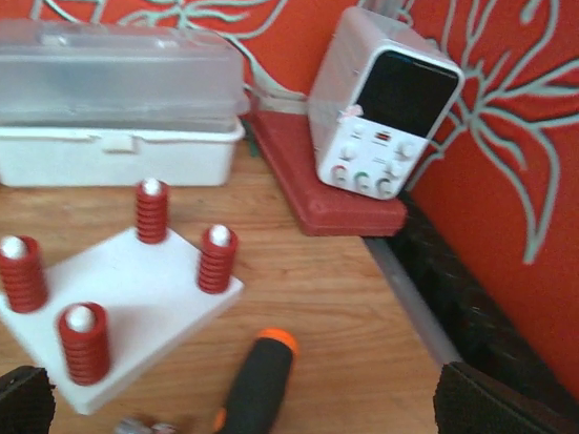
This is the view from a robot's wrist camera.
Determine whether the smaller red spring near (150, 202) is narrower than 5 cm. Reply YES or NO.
YES
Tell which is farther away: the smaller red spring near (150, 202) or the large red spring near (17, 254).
The smaller red spring
